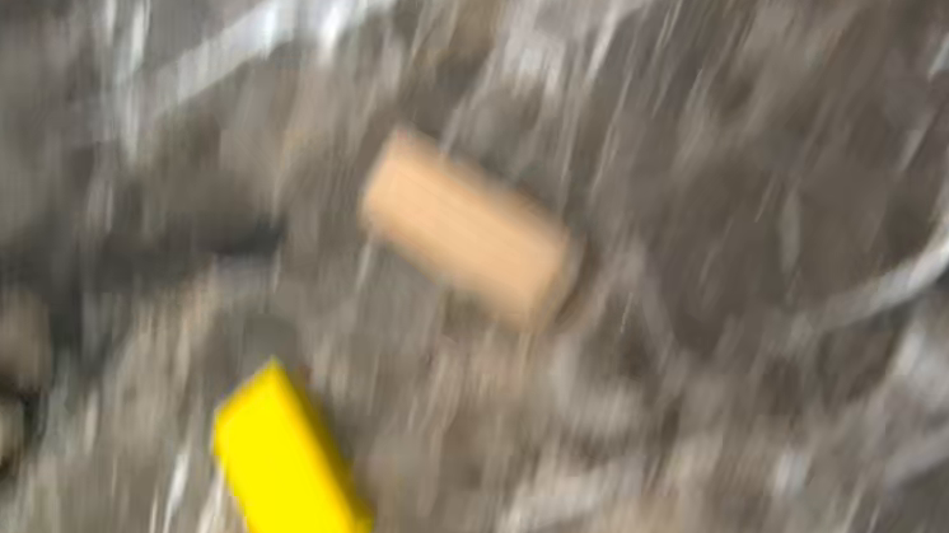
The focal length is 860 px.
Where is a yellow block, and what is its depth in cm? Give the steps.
Pixel: (309, 519)
Endpoints: (238, 505), (339, 453)
Apparent size = √((339 - 238)² + (505 - 453)²) = 114 px
Real size ≈ 3.5 cm
Depth = focal length · real size / apparent size = 860 · 3.5 / 114 = 26.4 cm
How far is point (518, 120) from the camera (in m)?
0.28
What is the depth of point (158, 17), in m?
0.35
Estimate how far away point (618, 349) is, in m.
0.25
